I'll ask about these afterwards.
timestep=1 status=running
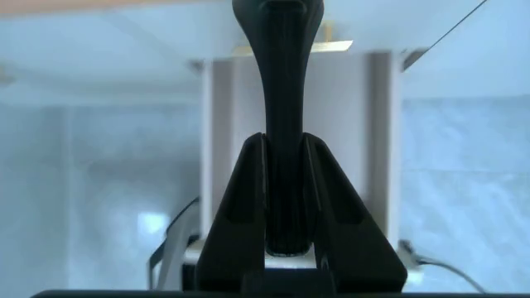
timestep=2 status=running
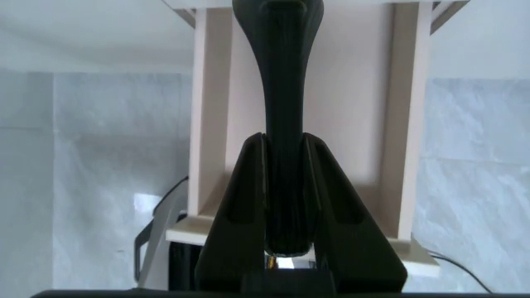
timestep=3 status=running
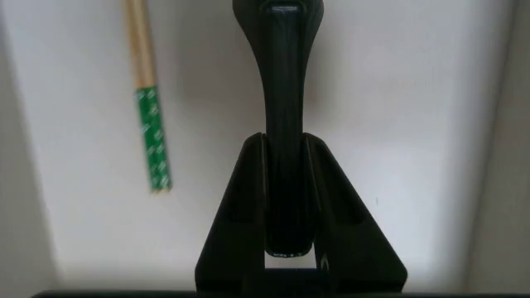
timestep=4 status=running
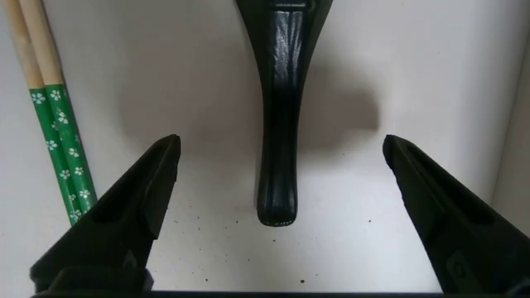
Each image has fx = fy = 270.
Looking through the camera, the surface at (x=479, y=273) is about 68 mm away.
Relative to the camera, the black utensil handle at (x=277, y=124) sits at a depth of 120 mm.
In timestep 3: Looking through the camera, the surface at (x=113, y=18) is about 156 mm away.
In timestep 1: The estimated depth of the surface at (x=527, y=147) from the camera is 806 mm.
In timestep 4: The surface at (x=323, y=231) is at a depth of 157 mm.
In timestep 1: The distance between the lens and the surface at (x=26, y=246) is 1001 mm.
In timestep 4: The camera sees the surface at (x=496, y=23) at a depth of 123 mm.
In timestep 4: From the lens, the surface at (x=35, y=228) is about 148 mm away.
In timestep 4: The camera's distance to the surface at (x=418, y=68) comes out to 128 mm.
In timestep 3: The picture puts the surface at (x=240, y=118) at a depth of 177 mm.
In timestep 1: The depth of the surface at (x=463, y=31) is 298 mm.
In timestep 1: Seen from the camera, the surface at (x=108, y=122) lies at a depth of 1079 mm.
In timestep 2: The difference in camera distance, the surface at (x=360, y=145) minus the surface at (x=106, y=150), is -511 mm.
